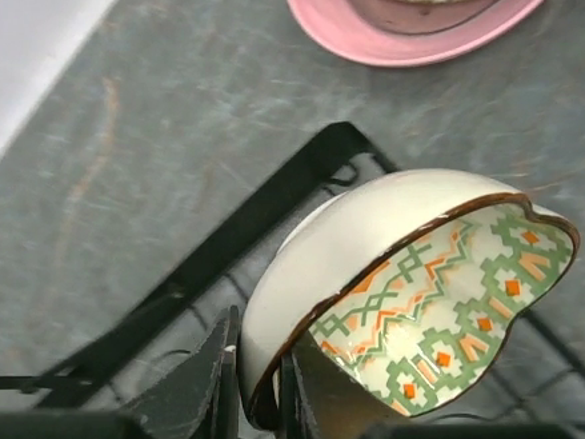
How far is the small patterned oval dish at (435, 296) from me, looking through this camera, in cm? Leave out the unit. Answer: 17.7
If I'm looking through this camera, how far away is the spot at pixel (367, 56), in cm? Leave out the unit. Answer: 35.4
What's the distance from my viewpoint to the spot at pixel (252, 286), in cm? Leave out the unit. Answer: 37.5
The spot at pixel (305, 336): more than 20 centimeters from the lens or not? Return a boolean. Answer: False
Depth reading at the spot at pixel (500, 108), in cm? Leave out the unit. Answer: 33.9
